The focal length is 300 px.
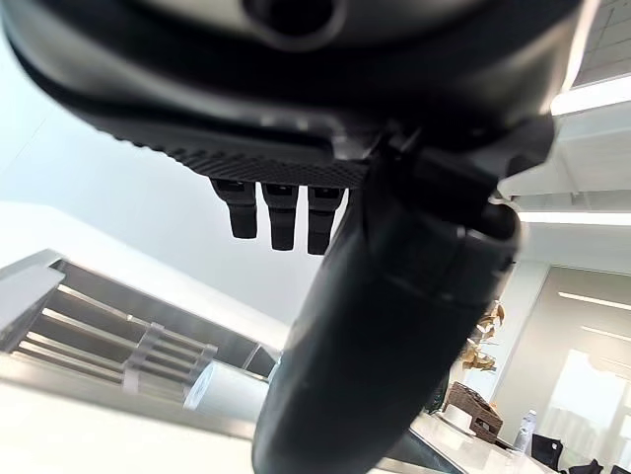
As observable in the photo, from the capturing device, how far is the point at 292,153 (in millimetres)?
62

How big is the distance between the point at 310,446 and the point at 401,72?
8.1cm

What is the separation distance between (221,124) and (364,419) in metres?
0.067

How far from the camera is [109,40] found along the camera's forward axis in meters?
0.046

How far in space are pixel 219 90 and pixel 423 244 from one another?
0.045 m

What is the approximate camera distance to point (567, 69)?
5.3 cm

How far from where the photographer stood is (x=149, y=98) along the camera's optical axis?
51 mm

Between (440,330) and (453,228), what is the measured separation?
2.0 centimetres

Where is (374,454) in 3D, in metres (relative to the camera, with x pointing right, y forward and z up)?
(0.011, 0.071, -0.050)

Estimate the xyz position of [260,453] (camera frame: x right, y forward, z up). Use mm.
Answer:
(-19, 82, -57)

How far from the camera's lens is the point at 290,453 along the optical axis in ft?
0.243

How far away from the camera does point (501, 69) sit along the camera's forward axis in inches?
1.92

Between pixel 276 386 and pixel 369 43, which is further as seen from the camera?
pixel 276 386

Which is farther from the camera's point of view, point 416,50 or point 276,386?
point 276,386

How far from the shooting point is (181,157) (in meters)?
0.070

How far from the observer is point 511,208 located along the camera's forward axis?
2.41 inches

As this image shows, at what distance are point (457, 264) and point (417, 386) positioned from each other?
1.11 inches

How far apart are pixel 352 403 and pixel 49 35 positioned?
86 mm

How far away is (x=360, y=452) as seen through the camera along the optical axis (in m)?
0.070

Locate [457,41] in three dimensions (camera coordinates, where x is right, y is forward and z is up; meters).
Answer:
(0.021, 0.048, 0.033)

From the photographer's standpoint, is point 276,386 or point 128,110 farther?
point 276,386
